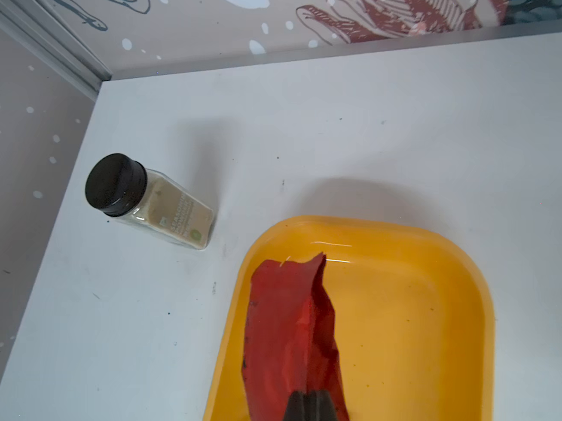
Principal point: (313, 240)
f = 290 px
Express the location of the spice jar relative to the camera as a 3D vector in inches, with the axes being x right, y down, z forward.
-5.1, -1.3, 8.3

